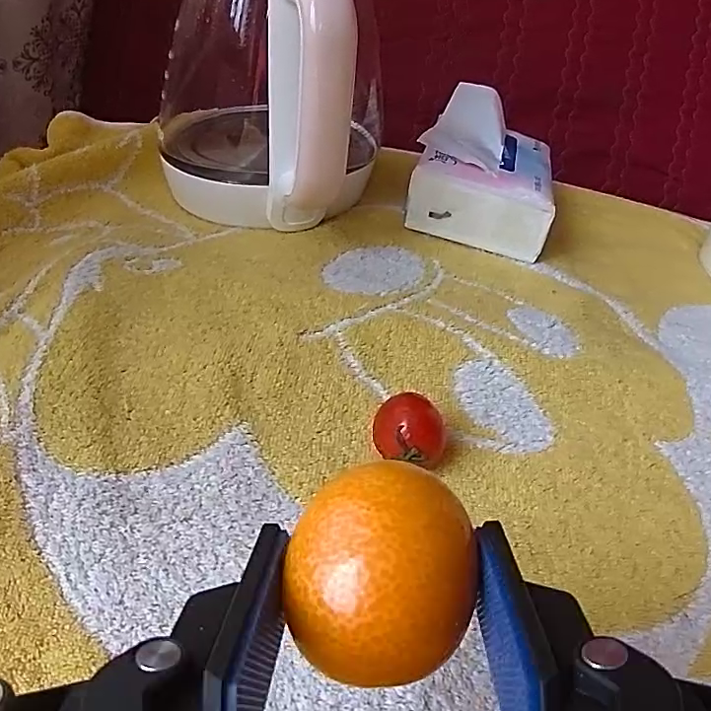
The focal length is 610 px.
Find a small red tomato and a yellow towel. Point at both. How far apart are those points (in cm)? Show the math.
Small red tomato: at (405, 430), depth ≈ 22.5 cm
Yellow towel: at (49, 425), depth ≈ 21.5 cm
Offset in the image plane ≈ 14.0 cm
Depth offset = 22.5 - 21.5 = 1.0 cm
Straight-line distance = √(offset in the image plane² + depth offset²) = √(14.0² + 1.0²) = 14.0 cm
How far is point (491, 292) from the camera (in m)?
0.34
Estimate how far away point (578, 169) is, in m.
0.86
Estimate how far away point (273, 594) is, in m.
0.10
